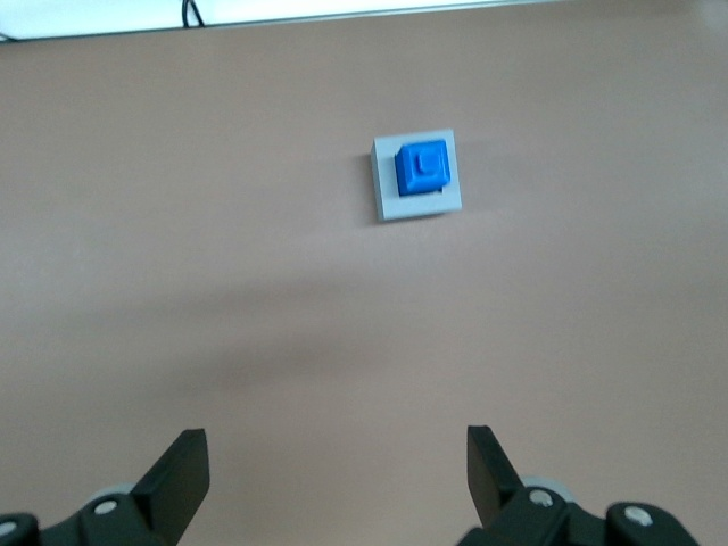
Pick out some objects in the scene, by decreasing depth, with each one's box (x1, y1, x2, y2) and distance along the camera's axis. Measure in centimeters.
light blue square block: [371, 130, 462, 221], 50.0 cm
blue plastic block: [395, 139, 450, 196], 43.5 cm

